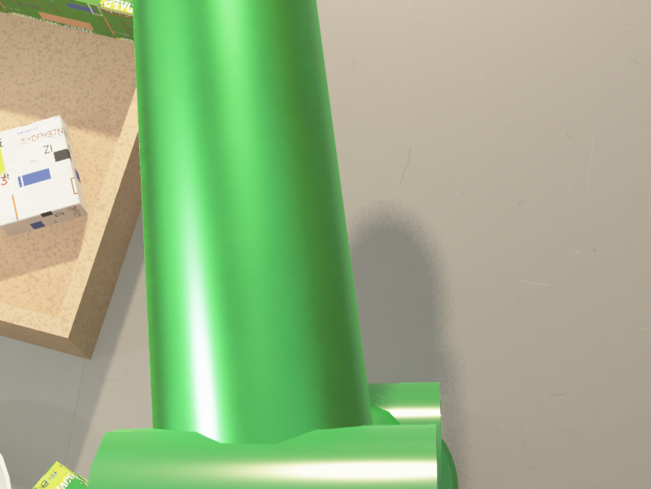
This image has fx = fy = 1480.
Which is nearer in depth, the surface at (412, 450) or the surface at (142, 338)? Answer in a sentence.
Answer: Looking at the surface at (412, 450) and the surface at (142, 338), the camera sits closer to the surface at (412, 450).
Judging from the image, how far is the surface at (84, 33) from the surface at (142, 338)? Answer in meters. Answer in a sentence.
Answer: In the real scene, the surface at (84, 33) and the surface at (142, 338) are separated by 0.28 m, point to point.
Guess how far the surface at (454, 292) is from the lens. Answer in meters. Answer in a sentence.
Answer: The estimated depth of the surface at (454, 292) from the camera is 1.19 m.
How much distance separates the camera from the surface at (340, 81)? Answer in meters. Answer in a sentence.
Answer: From where the picture was taken, the surface at (340, 81) is about 1.25 m away.
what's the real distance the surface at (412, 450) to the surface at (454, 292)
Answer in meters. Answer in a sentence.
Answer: The Euclidean distance from the surface at (412, 450) to the surface at (454, 292) measures 0.73 m.
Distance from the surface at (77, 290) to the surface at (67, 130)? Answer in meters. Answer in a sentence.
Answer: The surface at (67, 130) and the surface at (77, 290) sit about 0.18 m from each other.
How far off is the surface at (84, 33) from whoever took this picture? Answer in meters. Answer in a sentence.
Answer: In this image, the depth of the surface at (84, 33) is roughly 1.28 m.
